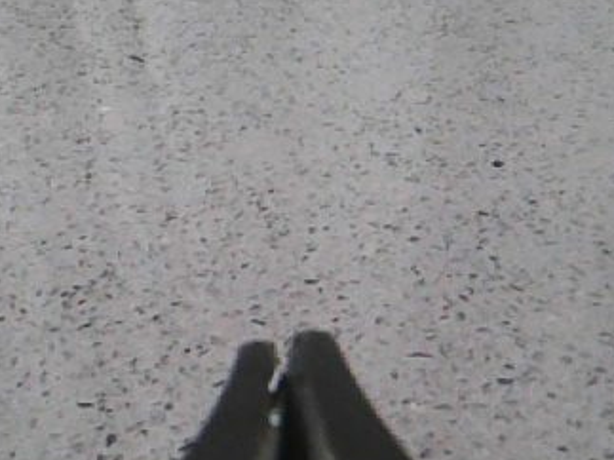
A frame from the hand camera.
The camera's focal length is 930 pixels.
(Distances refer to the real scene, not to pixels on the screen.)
How far is pixel (217, 2) to pixel (578, 29)? Answer: 0.133 metres
How far is pixel (215, 451) to pixel (531, 6)? Answer: 0.297 metres
How far is pixel (61, 318) to pixel (559, 115)? Answer: 0.161 metres
